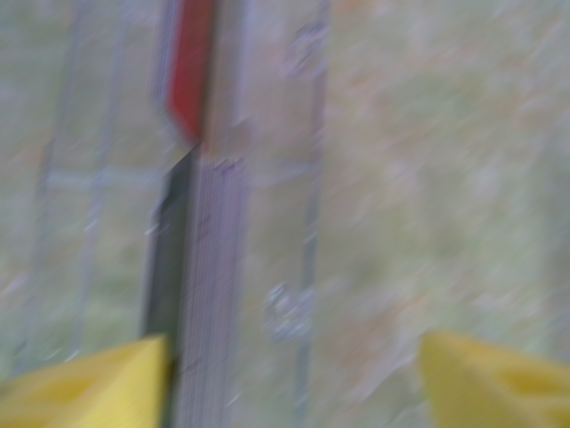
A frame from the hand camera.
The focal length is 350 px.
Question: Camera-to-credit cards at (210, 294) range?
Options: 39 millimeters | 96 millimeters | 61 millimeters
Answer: 96 millimeters

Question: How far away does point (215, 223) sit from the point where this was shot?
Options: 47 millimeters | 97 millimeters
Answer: 97 millimeters

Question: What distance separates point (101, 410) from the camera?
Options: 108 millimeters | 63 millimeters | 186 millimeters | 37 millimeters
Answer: 63 millimeters

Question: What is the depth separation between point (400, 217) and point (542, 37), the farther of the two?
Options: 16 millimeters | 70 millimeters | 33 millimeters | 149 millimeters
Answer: 70 millimeters

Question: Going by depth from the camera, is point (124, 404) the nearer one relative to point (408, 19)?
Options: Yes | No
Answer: Yes

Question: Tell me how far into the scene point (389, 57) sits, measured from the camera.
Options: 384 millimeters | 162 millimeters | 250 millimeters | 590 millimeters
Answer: 250 millimeters

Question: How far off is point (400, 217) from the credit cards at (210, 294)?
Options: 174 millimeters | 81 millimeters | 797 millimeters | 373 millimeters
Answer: 174 millimeters

